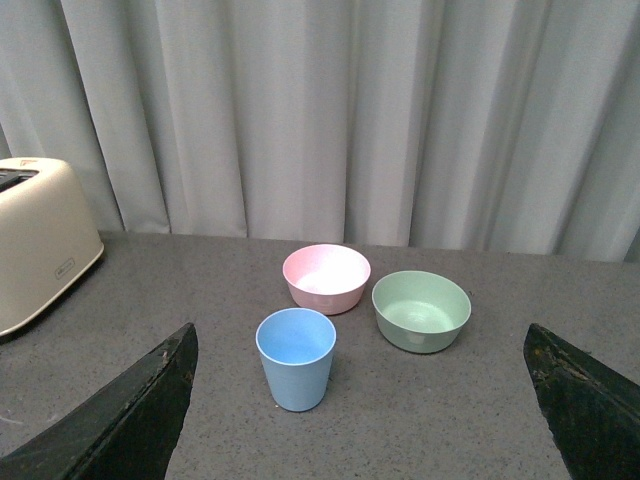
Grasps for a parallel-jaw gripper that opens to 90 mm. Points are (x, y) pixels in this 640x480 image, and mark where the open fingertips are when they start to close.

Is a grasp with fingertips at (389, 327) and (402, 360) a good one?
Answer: No

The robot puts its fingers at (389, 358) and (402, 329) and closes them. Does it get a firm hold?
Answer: Yes

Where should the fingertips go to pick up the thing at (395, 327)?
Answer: [[434, 364], [435, 330]]

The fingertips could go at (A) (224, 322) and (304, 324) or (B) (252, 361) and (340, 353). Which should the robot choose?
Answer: B

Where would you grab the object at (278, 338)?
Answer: [[251, 356], [341, 352]]

